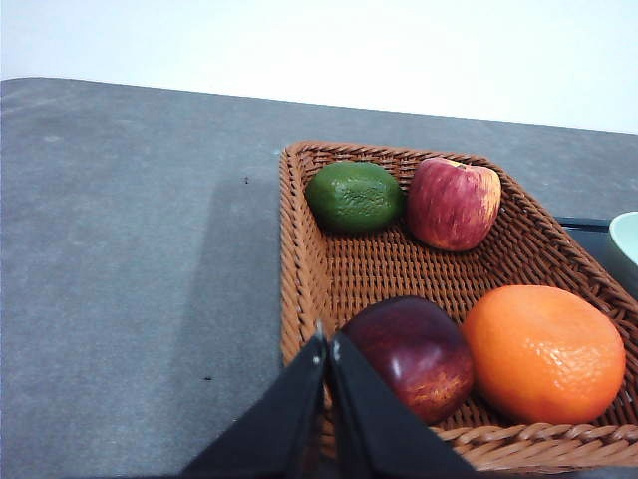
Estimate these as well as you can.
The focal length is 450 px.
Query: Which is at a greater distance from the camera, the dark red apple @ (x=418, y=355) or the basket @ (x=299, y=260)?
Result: basket
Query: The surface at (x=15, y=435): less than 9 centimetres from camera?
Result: No.
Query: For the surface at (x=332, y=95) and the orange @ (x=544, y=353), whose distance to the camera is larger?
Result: surface at (x=332, y=95)
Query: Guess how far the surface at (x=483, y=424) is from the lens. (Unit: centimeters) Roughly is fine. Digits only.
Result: 24
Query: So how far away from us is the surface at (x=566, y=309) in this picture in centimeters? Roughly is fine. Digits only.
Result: 23
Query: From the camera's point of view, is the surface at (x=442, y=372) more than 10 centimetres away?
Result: Yes.
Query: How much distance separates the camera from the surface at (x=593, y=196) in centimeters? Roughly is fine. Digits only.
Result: 54
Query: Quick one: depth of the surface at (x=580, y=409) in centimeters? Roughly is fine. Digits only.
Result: 20
